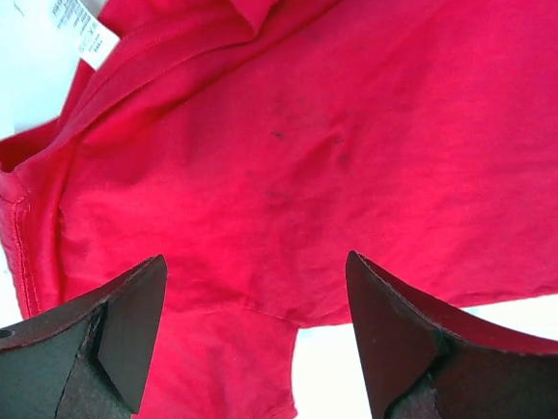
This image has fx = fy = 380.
side offset from the gripper to the shirt at 330,148: 4.9 cm right
the white care label at 79,22 fingertip range: 17.9 cm
the shirt at 330,148 along-axis distance ahead of gripper: 11.3 cm
